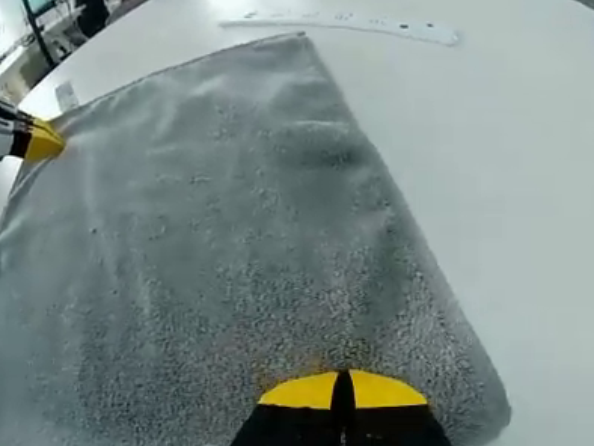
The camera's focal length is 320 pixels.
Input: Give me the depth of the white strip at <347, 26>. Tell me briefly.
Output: The white strip at <347, 26> sits 11.6 in from the camera.
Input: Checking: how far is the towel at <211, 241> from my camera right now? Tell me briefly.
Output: The towel at <211, 241> sits 6.2 in from the camera.
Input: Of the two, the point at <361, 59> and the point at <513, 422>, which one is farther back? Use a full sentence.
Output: Between the point at <513, 422> and the point at <361, 59>, the one that lies farther from the camera is the point at <361, 59>.
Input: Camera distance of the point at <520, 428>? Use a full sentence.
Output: The point at <520, 428> has a depth from the camera of 3.5 in.
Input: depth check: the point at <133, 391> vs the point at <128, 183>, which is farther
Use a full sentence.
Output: Seen from the camera, of the point at <133, 391> and the point at <128, 183> the further one is the point at <128, 183>.
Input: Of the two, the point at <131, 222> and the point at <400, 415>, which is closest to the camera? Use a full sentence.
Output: In the comparison between the point at <131, 222> and the point at <400, 415>, the closer to the camera is the point at <400, 415>.
